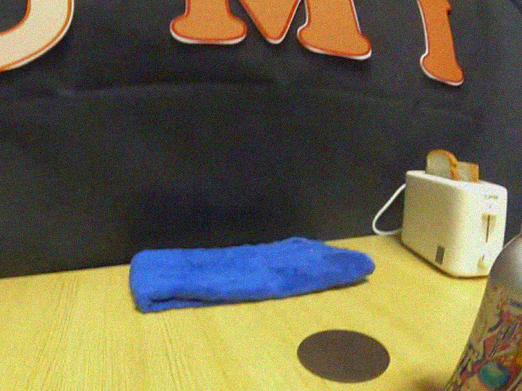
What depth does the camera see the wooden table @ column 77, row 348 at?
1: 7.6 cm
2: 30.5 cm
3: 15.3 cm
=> 2
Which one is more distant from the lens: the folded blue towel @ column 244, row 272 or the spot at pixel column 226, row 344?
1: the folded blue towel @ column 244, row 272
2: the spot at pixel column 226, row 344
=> 1
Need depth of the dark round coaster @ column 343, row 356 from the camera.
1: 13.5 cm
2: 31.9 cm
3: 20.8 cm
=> 2
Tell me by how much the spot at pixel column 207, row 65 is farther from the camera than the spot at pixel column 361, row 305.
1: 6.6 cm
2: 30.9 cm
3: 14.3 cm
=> 1
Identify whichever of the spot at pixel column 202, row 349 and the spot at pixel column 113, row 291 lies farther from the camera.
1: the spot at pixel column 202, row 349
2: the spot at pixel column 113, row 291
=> 2
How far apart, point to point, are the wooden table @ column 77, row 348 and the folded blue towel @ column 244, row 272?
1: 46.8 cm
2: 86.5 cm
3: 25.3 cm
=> 3
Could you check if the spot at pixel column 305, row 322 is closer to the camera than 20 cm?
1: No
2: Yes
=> 1
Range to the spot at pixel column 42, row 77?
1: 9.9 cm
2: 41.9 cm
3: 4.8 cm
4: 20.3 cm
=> 2
